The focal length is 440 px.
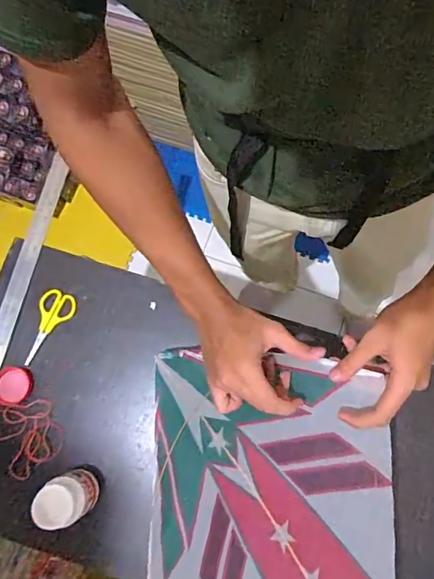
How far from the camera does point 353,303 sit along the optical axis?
1.192 m

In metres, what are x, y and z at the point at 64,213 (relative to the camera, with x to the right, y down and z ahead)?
(-0.243, -0.126, 0.746)

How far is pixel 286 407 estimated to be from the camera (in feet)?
1.488

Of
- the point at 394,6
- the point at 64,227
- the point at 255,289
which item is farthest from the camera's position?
the point at 255,289

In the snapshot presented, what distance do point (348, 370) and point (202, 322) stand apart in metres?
0.164

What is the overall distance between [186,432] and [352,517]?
0.237m

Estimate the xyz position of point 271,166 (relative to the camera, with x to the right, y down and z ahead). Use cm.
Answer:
(5.9, -12.9, 45.3)

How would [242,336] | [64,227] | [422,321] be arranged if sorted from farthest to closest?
[64,227]
[242,336]
[422,321]

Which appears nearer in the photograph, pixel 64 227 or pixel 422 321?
pixel 422 321

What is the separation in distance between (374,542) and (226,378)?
21.5 centimetres

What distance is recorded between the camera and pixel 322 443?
493 millimetres

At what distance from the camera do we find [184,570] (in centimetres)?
58.4

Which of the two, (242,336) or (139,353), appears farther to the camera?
(139,353)

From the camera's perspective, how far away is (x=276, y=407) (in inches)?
18.01

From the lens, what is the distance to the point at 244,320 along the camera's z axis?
485mm

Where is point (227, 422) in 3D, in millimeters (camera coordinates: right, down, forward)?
(16, 166, 565)

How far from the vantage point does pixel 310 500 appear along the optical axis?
0.482m

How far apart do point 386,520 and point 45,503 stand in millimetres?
404

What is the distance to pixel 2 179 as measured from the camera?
138.8cm

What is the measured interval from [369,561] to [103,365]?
1.433 feet

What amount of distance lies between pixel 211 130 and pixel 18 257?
1.360 ft

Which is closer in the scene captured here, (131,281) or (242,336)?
(242,336)

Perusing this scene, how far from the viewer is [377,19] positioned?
254 mm
